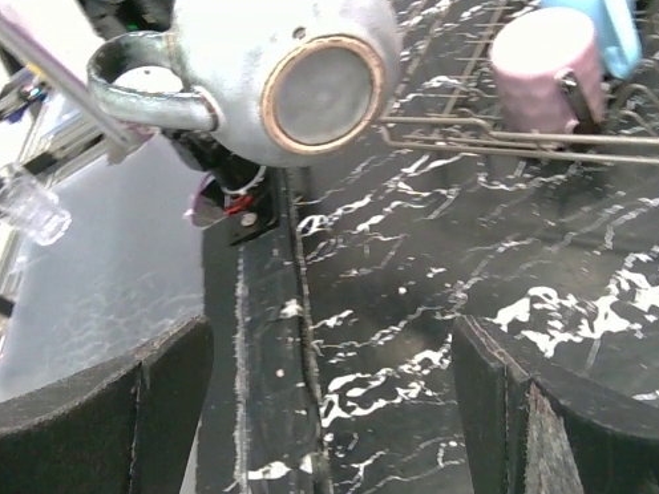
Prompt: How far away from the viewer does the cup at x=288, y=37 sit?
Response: 0.197 m, roughly.

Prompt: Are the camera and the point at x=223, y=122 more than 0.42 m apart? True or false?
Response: False

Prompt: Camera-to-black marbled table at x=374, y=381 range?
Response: Somewhere near 0.433 m.

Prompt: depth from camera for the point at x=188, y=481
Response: 0.472 m from the camera.

